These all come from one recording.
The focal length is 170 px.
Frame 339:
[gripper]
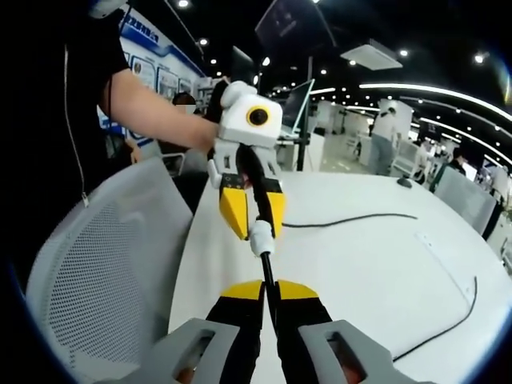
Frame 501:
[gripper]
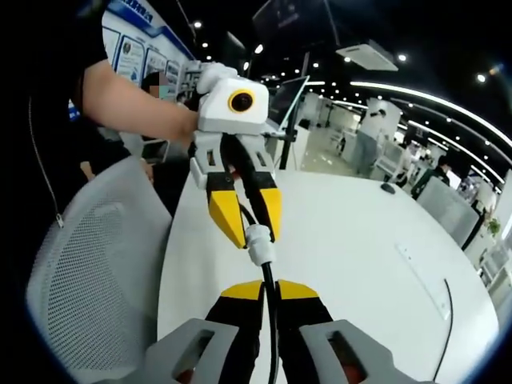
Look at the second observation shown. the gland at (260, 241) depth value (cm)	12.4
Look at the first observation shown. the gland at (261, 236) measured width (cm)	2.0
